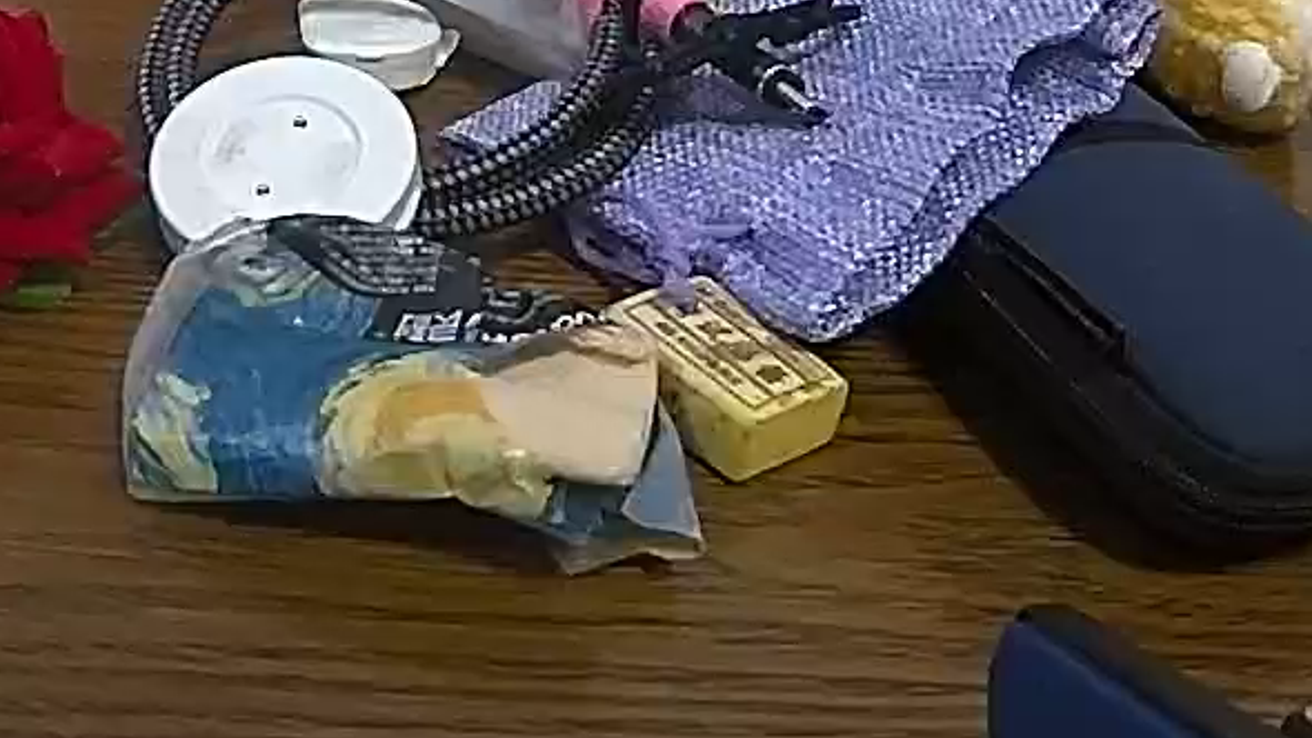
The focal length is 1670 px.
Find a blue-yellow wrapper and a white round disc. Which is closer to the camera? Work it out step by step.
Blue-yellow wrapper: pixel (372, 416), depth ≈ 19.8 cm
White round disc: pixel (283, 150), depth ≈ 24.9 cm
Depths: 19.8 < 24.9
Closer to the camera: blue-yellow wrapper
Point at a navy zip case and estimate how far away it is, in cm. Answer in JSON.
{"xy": [1195, 350], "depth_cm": 21.5}
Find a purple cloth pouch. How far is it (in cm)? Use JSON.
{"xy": [839, 127], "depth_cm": 25.5}
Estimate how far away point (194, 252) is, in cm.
22.0
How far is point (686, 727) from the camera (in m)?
0.19
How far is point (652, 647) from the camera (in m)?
0.20
